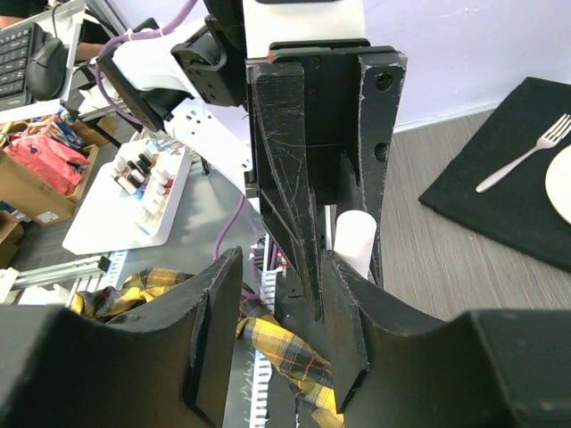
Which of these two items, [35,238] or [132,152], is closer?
[132,152]

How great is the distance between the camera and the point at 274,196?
19.5 cm

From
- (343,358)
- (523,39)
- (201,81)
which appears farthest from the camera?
(523,39)

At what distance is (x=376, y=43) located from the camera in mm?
637

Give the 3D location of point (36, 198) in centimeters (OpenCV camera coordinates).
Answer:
(-161.3, -9.8, 222.4)

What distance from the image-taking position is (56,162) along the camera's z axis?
7.864 ft

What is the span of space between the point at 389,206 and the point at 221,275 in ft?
1.779

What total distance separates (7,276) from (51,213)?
5.858ft

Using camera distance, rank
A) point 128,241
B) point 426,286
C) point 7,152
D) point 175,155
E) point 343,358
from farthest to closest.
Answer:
point 7,152, point 175,155, point 128,241, point 426,286, point 343,358

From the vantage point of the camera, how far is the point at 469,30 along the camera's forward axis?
61.0 cm

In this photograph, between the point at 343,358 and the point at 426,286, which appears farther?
the point at 426,286

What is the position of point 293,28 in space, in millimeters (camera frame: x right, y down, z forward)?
(3, -87, 163)

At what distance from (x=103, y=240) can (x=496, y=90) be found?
88.6 cm

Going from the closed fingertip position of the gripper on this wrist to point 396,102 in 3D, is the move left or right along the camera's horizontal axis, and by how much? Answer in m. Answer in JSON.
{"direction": "right", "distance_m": 0.054}

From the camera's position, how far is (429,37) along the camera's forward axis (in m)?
0.622

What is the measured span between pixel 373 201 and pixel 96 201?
0.852 metres

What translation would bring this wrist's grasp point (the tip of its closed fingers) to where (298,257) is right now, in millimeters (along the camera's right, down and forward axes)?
(9, 5, 31)

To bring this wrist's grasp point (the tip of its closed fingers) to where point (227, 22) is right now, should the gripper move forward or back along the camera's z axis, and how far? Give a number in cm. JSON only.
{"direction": "forward", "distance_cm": 7.4}

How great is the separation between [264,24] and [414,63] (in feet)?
1.965

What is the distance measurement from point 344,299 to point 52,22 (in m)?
0.717

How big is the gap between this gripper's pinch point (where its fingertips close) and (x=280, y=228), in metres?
0.052

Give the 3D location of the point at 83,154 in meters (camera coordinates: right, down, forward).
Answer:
(-1.544, -0.447, 2.631)

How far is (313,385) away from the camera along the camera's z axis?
0.439 m

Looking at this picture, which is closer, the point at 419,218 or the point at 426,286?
the point at 426,286

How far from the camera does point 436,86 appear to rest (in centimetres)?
69.8

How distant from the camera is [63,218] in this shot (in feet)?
7.818

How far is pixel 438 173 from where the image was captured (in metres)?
0.614
